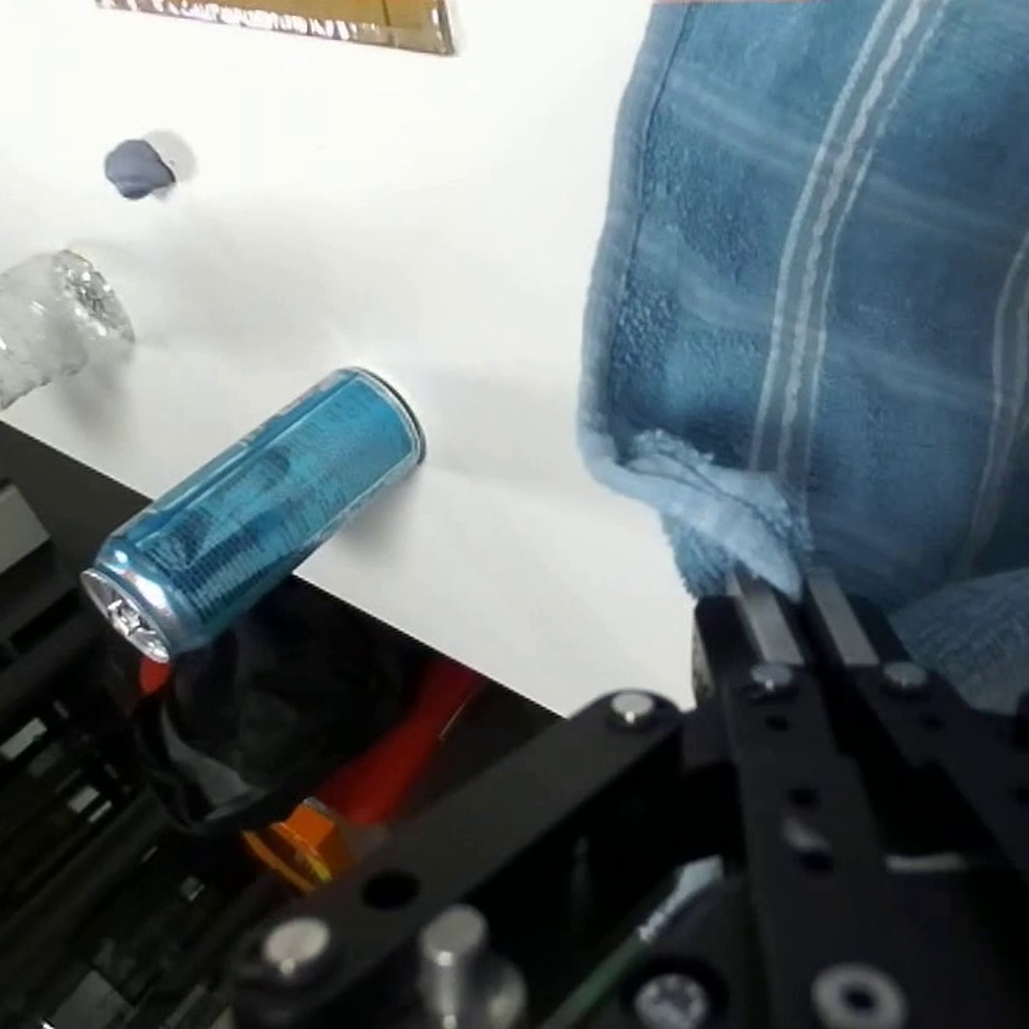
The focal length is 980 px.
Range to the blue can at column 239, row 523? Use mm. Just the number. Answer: 442
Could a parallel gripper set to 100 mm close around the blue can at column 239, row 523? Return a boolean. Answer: true
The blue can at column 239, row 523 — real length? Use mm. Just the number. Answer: 170
